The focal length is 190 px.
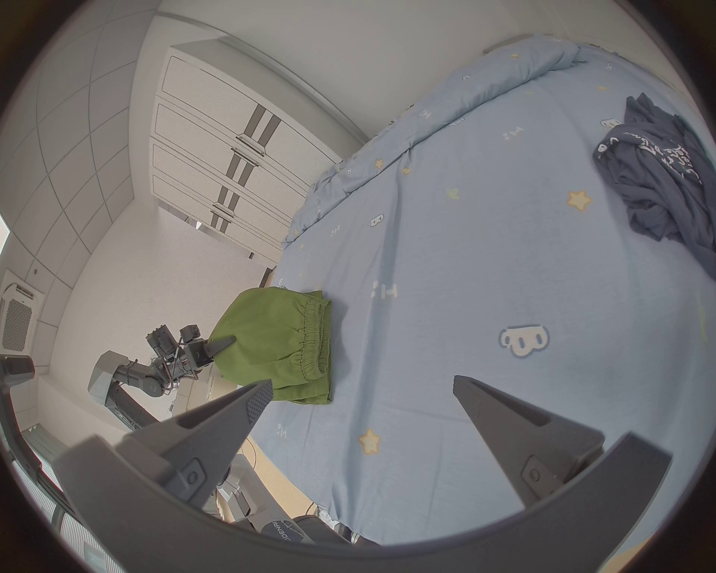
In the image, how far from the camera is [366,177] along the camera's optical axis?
66.8 centimetres

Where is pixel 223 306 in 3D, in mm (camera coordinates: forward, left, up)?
(2887, 2265, -325)

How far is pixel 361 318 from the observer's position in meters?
0.361

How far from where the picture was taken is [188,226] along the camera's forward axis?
105.71 inches

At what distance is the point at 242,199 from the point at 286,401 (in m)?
1.698

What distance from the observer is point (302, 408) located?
36.2cm

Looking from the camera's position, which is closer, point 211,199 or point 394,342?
point 394,342

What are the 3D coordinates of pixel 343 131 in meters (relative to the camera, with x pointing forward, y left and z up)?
(1.250, 0.104, 1.202)

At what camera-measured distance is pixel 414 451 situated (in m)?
0.183

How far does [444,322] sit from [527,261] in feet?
0.430

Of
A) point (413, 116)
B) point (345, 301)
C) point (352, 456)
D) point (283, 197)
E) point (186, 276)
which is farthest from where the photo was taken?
point (186, 276)

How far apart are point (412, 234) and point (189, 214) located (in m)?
2.417

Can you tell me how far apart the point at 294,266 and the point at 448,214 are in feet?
2.265

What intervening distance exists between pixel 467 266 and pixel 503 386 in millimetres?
160

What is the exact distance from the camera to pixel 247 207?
5.096ft

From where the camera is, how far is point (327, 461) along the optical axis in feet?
0.837

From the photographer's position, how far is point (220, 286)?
9.712 ft

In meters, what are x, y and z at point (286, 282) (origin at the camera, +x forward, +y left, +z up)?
(0.822, 0.311, 0.020)

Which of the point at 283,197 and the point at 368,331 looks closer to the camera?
the point at 368,331

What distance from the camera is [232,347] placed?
33.1cm

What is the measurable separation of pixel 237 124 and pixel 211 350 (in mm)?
1392

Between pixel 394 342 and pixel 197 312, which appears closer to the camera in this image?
pixel 394 342

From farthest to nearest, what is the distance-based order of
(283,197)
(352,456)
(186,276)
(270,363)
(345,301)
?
(186,276)
(283,197)
(345,301)
(270,363)
(352,456)
